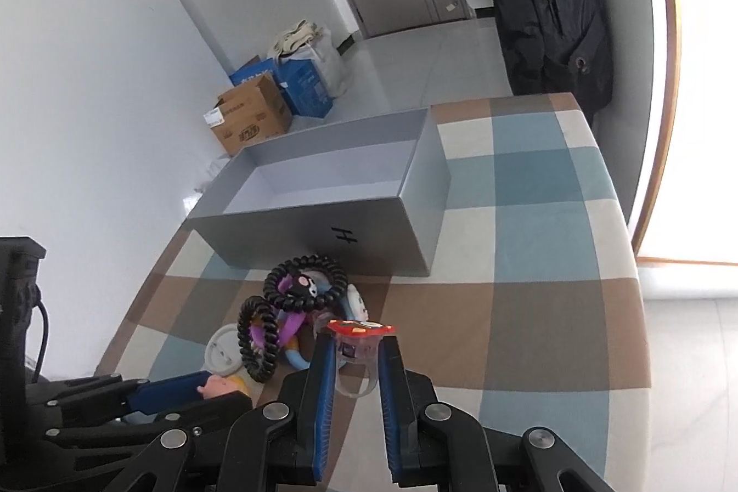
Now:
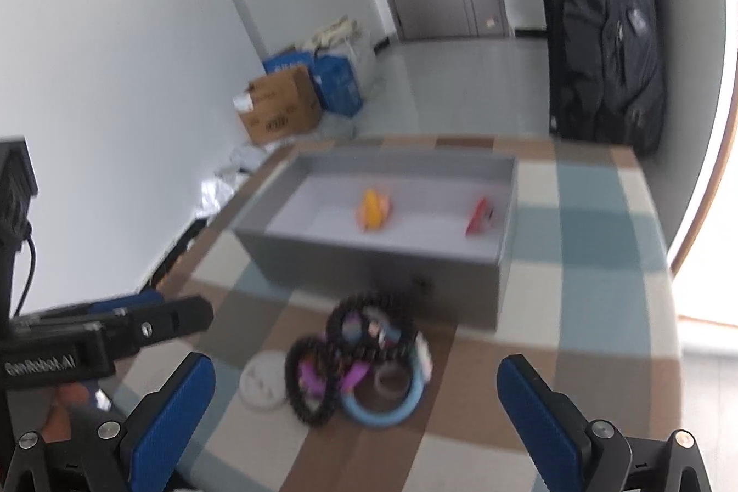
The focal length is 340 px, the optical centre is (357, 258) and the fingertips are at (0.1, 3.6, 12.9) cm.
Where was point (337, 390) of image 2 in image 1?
[275, 343]
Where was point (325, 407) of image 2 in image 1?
[267, 360]
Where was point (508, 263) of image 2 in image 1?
[439, 210]
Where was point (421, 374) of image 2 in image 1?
[354, 319]
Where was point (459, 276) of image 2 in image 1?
[375, 222]
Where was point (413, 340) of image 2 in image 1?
[345, 289]
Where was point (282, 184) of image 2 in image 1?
[233, 174]
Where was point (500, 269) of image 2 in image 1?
[406, 203]
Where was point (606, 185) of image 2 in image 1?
[543, 127]
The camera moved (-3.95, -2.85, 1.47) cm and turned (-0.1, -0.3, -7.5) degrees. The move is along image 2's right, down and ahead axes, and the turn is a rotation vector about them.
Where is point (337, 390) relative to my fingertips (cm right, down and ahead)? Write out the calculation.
Same point in image 1: (275, 343)
Lens distortion: small
Corrected for the turn = (275, 343) rotated by (0.1, 0.3, 7.5) degrees = (267, 331)
Disparity in x = 267 - 337 = -70 px
Pixels from centre = 267 - 357 = -90 px
Depth = (focal length · move right - pixels from centre · move ahead) / disparity = (340 · (-3.95) - (-90) · 1.47) / (-70) = (-1343 - (-132.3)) / (-70) = -1210.7 / (-70) = 17.3 cm
Right of the camera ≈ -1.1 cm
Down from the camera ≈ 7.1 cm
From the fingertips = (right, down, depth) - fingertips = (-1.1, 7.1, 17.3) - (0.1, 3.6, 12.9) = (-1.2, 3.5, 4.4) cm
Between the fingers? no
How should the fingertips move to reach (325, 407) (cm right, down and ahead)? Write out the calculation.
Same point in image 1: (267, 360)
Lens distortion: small
Corrected for the turn = (267, 360) rotated by (0.1, 0.3, 7.5) degrees = (256, 347)
Disparity in x = 256 - 325 = -69 px
Pixels from centre = 256 - 357 = -101 px
Depth = (focal length · move right - pixels from centre · move ahead) / disparity = (340 · (-3.95) - (-101) · 1.47) / (-69) = (-1343 - (-148.47)) / (-69) = -1194.53 / (-69) = 17.3 cm
Right of the camera ≈ -1.8 cm
Down from the camera ≈ 8.1 cm
From the fingertips = (right, down, depth) - fingertips = (-1.8, 8.1, 17.3) - (0.1, 3.6, 12.9) = (-1.9, 4.5, 4.4) cm
Between the fingers? no
